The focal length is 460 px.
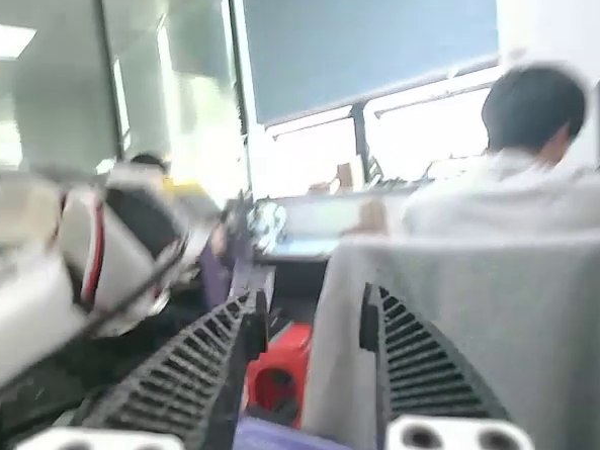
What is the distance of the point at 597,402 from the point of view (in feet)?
1.68

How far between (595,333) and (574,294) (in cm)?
4.6

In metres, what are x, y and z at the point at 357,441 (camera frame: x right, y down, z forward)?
(0.076, 0.283, 0.607)

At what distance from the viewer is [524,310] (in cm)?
55.2

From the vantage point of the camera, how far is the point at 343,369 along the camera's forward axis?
0.62 m

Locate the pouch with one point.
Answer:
(288,447)

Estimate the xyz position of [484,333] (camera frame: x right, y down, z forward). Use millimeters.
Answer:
(227, 133, 568)

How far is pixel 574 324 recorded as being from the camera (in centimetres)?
52.6

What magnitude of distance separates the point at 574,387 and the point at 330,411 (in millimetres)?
293

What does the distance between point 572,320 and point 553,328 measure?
22mm

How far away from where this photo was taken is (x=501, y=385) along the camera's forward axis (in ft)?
1.83

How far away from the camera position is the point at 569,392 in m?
0.53

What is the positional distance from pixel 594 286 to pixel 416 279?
0.647 ft

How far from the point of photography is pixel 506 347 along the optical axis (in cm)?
55.9

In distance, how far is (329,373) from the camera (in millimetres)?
616
